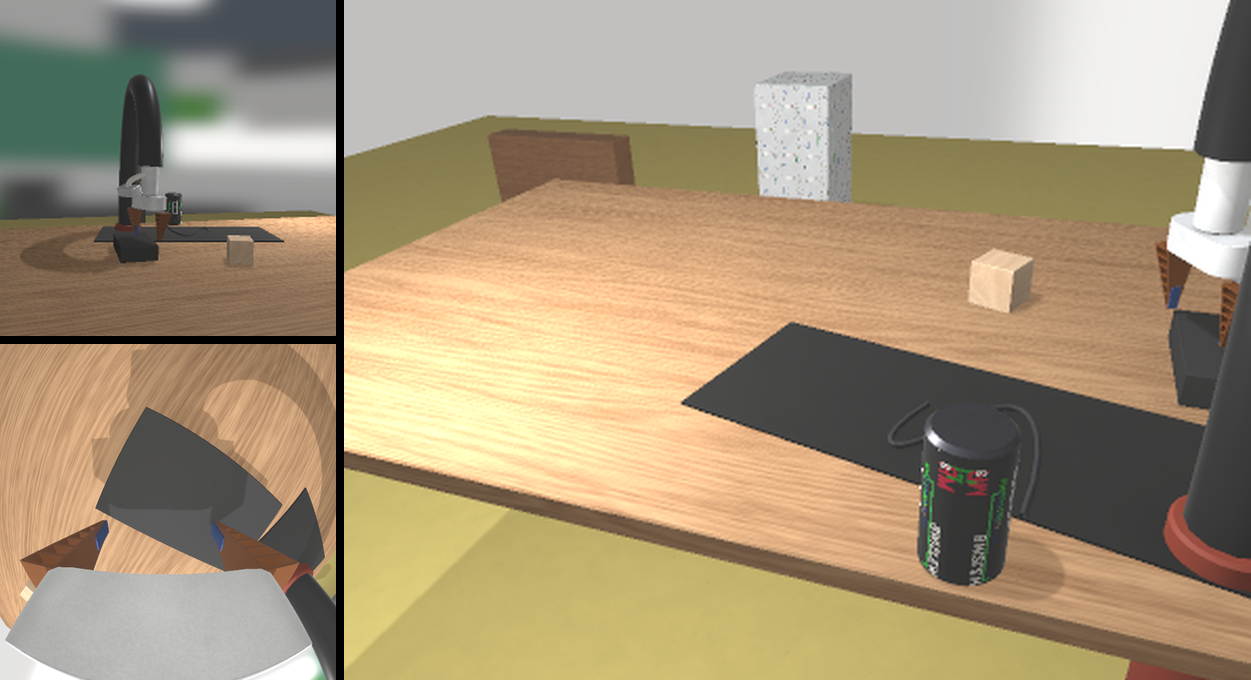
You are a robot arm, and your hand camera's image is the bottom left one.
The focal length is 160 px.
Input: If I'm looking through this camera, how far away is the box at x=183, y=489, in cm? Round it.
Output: It's 13 centimeters away.
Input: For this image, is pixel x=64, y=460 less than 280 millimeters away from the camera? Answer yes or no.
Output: Yes
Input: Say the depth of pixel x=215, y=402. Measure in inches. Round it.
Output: 5 inches or so.
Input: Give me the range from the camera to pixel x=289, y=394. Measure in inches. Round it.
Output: 5 inches.
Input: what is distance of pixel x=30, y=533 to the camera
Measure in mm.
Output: Maybe 176 millimeters.
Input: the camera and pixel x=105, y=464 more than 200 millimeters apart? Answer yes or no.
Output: No
